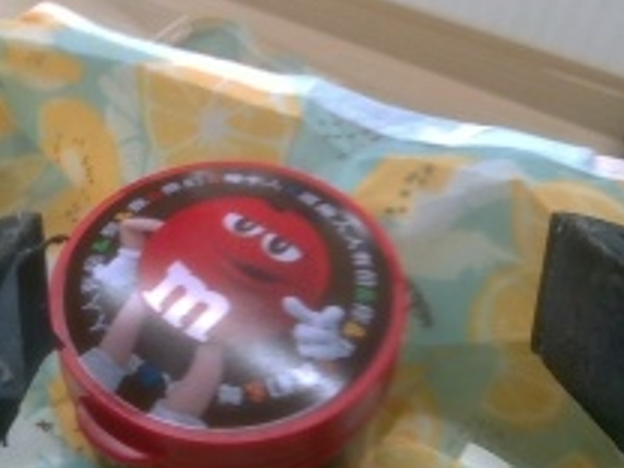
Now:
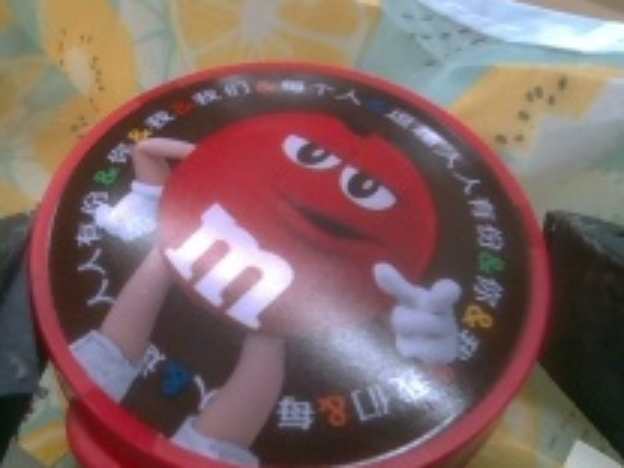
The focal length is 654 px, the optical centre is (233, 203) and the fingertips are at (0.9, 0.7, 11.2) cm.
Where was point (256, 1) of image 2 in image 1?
[209, 114]
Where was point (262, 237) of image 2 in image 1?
[208, 282]
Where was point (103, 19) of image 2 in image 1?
[92, 127]
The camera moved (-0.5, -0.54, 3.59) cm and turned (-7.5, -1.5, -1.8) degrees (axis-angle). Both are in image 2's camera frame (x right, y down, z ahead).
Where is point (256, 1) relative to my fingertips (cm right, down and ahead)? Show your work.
In image 1: (209, 114)
Lens distortion: small
Corrected for the turn = (209, 114) rotated by (7.5, 1.5, 1.8) degrees = (230, 24)
Disparity in x = 230 - 256 = -26 px
Pixels from centre = 230 - 233 = -3 px
Depth = (focal length · move right - pixels from centre · move ahead) / disparity = (654 · (-0.5) - (-3) · 3.59) / (-26) = (-327 - (-10.77)) / (-26) = -316.23 / (-26) = 12.2 cm
Right of the camera = (x - centre x) · depth / focal length = (256 - 233) · 12.2 / 654 = 0.4 cm
Down from the camera = (y - centre y) · depth / focal length = (1 - 203) · 12.2 / 654 = -3.8 cm
Offset = (right, down, depth) - fingertips = (0.4, -3.8, 12.2) - (0.9, 0.7, 11.2) = (-0.5, -4.5, 1.0) cm
If I closed now, would that point be between the fingertips? no
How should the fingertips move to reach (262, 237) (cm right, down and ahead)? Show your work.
In image 1: (208, 282)
Lens distortion: small
Corrected for the turn = (208, 282) rotated by (7.5, 1.5, 1.8) degrees = (224, 195)
Disparity in y = 195 - 237 = -42 px
Pixels from centre = 195 - 203 = -8 px
Depth = (focal length · move down - pixels from centre · move ahead) / disparity = (654 · (-0.54) - (-8) · 3.59) / (-42) = (-353.16 - (-28.72)) / (-42) = -324.44 / (-42) = 7.7 cm
Right of the camera = (x - centre x) · depth / focal length = (262 - 233) · 7.7 / 654 = 0.3 cm
Down from the camera = (y - centre y) · depth / focal length = (237 - 203) · 7.7 / 654 = 0.4 cm
Offset = (right, down, depth) - fingertips = (0.3, 0.4, 7.7) - (0.9, 0.7, 11.2) = (-0.6, -0.3, -3.5) cm
If I closed now, would that point be between the fingertips? maybe
